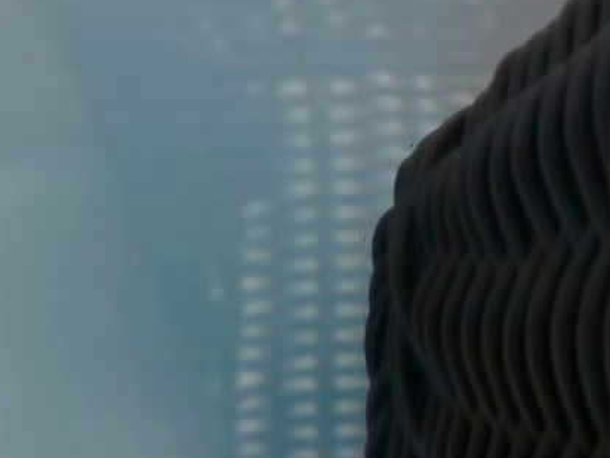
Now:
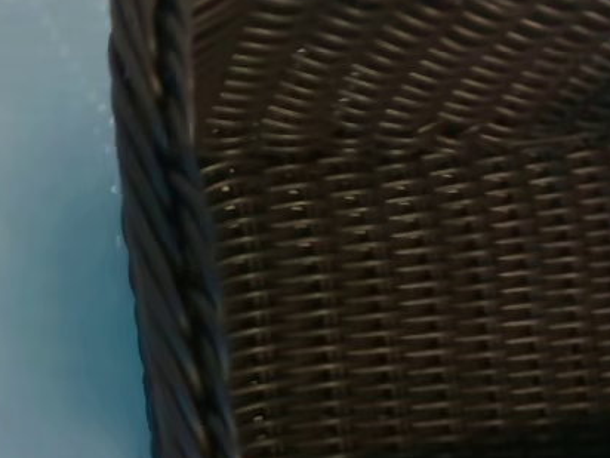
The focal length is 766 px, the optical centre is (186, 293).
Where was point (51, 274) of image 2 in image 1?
out of view
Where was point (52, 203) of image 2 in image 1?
out of view
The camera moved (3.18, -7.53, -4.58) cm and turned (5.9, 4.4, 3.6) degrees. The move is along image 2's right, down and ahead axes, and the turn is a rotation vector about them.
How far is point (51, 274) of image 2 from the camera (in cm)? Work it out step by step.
Match in image 1: out of view, so can't triangulate
Estimated depth ≈ 16.9 cm
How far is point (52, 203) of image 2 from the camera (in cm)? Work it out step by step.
Match in image 1: out of view, so can't triangulate
Estimated depth ≈ 17.0 cm
